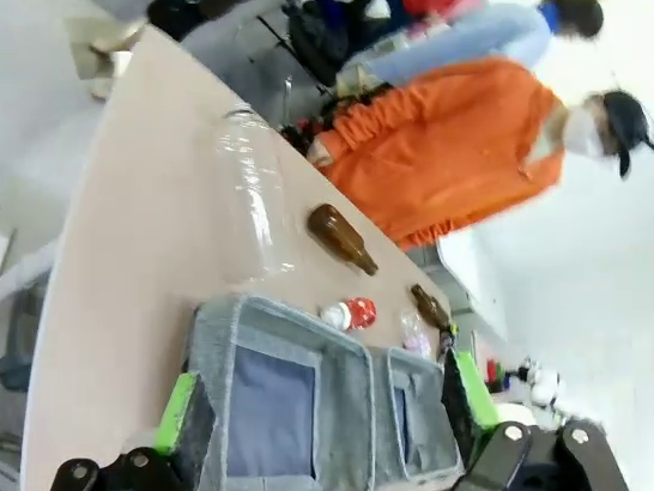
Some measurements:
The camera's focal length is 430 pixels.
est. distance the point at (355,201) to the red can at (352,314) (cm): 52
the red can at (352,314) camera range (cm): 69
camera depth of the point at (355,201) (cm): 116
